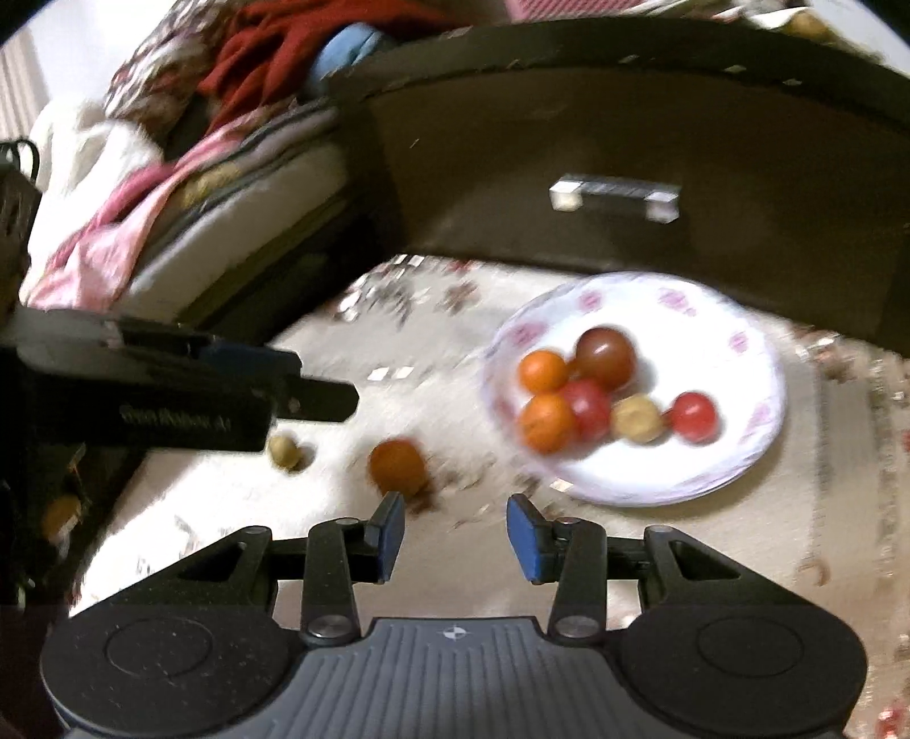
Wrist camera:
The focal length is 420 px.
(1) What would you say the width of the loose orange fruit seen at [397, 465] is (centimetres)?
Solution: roughly 3.3 cm
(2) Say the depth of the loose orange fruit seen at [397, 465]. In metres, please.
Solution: roughly 0.229 m
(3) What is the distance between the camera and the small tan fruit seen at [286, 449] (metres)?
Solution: roughly 0.265 m
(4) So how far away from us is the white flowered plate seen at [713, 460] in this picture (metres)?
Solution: roughly 0.188 m
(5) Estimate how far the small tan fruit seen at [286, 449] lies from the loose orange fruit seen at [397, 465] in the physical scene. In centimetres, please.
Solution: roughly 8.9 cm
